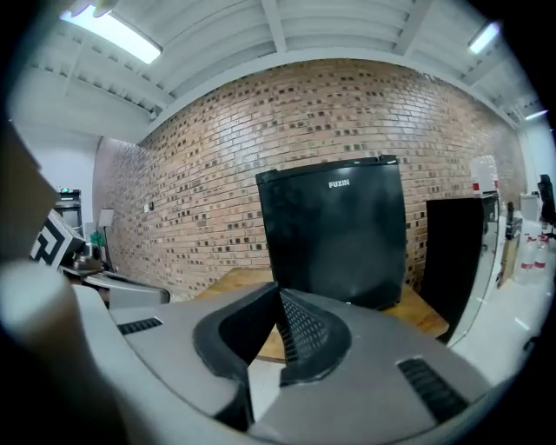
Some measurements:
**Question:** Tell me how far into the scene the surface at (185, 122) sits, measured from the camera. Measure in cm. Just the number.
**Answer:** 106.9

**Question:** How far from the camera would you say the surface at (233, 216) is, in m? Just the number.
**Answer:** 1.012

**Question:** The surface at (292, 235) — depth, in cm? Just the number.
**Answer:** 33.5

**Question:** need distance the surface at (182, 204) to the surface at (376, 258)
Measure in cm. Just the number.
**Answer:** 145.8

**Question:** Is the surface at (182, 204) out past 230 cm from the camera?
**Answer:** no

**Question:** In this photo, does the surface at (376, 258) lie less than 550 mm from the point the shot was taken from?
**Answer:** yes

